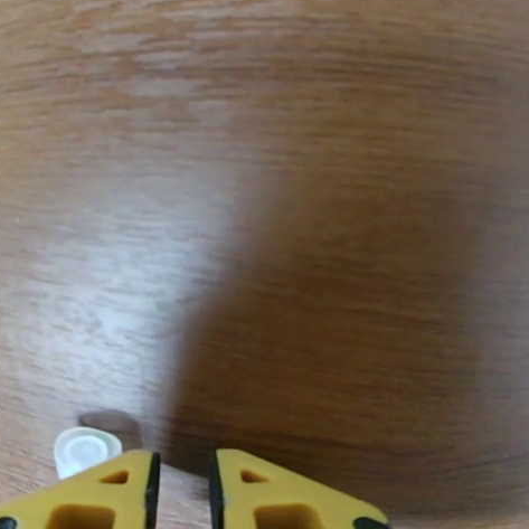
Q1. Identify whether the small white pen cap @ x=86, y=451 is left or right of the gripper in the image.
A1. left

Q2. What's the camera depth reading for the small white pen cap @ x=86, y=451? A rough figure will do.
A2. approximately 10 cm

